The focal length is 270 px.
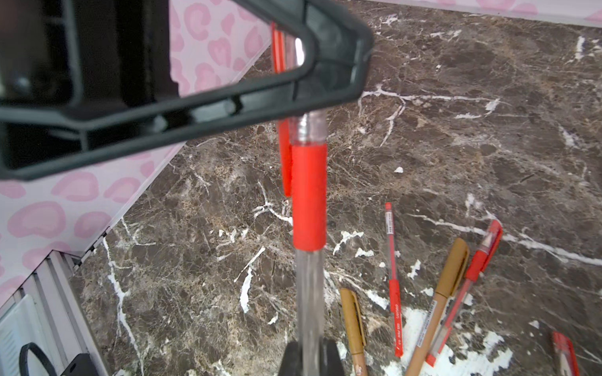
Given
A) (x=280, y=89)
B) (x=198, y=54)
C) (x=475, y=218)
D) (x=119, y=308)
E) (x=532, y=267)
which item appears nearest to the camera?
(x=280, y=89)

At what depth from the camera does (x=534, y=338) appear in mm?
232

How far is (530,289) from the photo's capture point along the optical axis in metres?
0.25

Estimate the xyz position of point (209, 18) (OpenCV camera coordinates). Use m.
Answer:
(-0.182, -0.318, 0.533)

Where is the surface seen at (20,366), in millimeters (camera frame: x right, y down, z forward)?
(-402, 239, 397)

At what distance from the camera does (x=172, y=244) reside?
1.366 ft

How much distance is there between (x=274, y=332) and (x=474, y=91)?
0.39 meters

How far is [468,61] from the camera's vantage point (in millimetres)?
376

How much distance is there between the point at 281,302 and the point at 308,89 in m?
0.30

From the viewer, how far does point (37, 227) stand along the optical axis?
1.550 feet

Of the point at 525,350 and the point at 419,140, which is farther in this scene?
the point at 419,140

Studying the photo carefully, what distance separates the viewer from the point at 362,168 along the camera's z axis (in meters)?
0.36

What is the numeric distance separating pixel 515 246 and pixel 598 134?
6.09 inches

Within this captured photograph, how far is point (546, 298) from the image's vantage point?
24.1cm

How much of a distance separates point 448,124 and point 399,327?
244mm

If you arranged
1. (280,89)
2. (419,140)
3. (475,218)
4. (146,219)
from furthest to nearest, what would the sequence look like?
(146,219) → (419,140) → (475,218) → (280,89)

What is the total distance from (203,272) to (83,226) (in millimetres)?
320

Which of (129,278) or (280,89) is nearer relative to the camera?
(280,89)

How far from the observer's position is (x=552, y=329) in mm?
231

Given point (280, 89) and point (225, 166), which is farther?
point (225, 166)

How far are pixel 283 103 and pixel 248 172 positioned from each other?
14.70 inches

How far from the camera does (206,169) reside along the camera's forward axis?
463mm

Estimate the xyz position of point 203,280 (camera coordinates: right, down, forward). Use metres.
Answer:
(-0.133, 0.118, 0.371)
